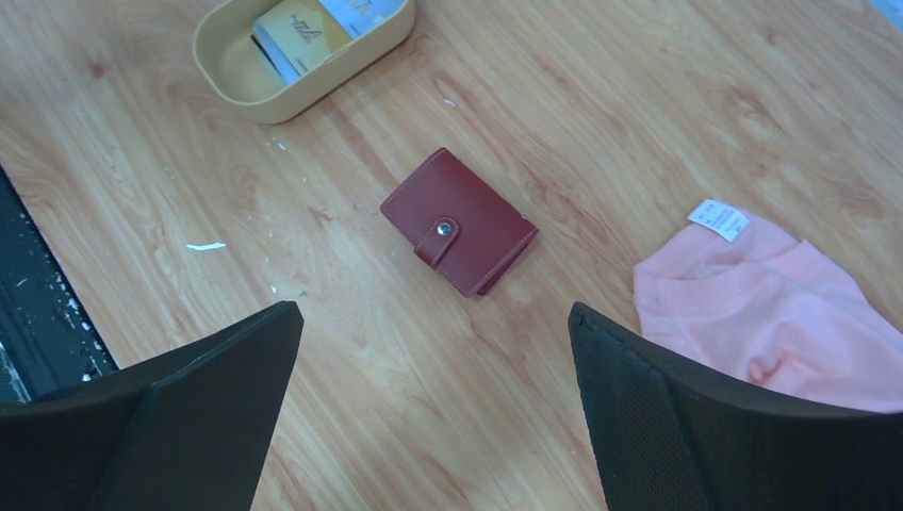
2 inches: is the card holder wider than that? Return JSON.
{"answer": true}
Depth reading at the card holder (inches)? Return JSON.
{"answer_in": 14.2}
